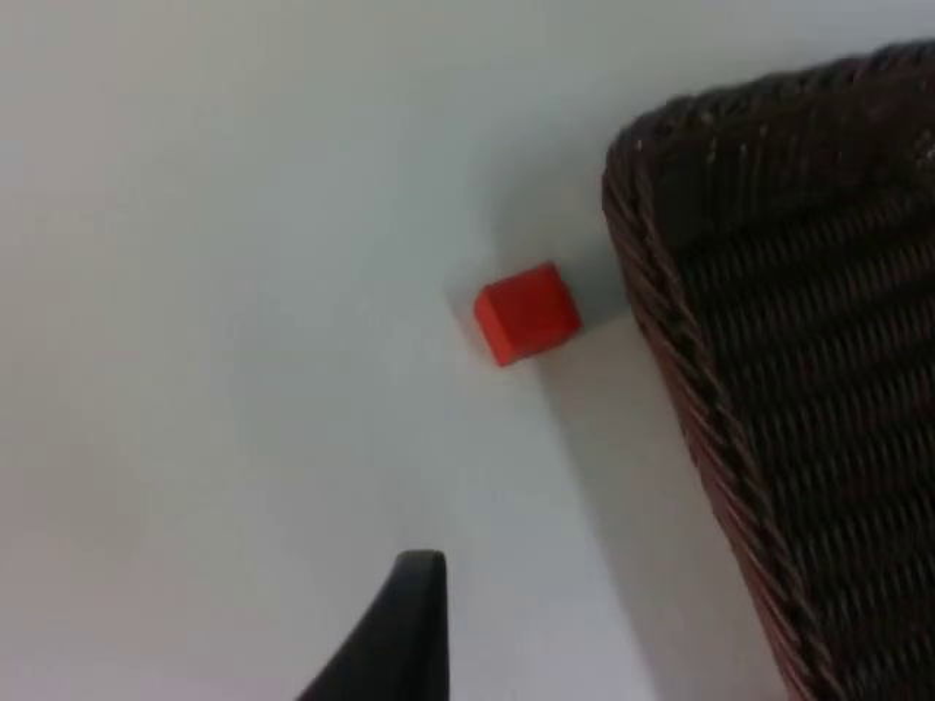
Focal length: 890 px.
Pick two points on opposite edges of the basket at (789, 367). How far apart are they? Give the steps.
Physical span ≈ 19.6 cm
Edges: (768, 76), (768, 641)
Span in the image = 641 - 76 = 565 px
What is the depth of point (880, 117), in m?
0.352
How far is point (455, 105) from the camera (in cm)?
37.9
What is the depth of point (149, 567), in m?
0.314
